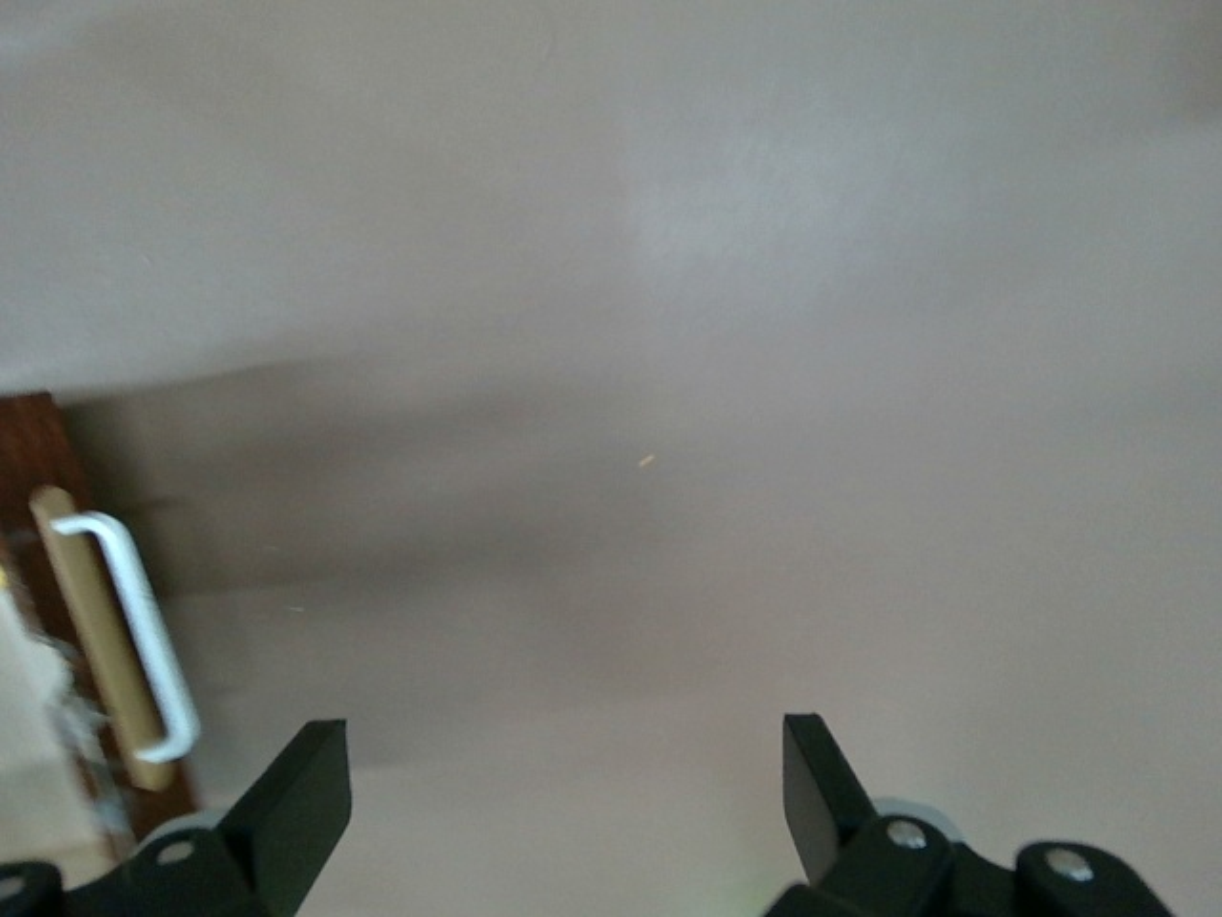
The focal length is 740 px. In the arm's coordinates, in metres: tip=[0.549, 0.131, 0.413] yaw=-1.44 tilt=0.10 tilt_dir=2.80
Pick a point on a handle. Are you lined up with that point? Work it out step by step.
Handle: pixel (147, 633)
Where the gripper would land: (620, 428)
Gap right in the image: about -0.297 m
Gap up in the image: about -0.107 m
Image right, in the arm's axes = (cos(yaw), sin(yaw)) = (cos(-1.44), sin(-1.44)) = (0.130, -0.991)
Image up, in the arm's axes = (-sin(yaw), cos(yaw)) = (0.991, 0.130)
Move = gap right * image right + gap up * image up = -0.297 * (0.130, -0.991) + (-0.107) * (0.991, 0.130) = (-0.145, 0.280) m
Target = tip + move = (0.549, 0.131) + (-0.145, 0.280) = (0.404, 0.411) m
Distance to move = sqrt((-0.145)^2 + 0.280^2) = 0.315 m
Lined up (within 0.02 m)? 0.315 >= 0.02, so no
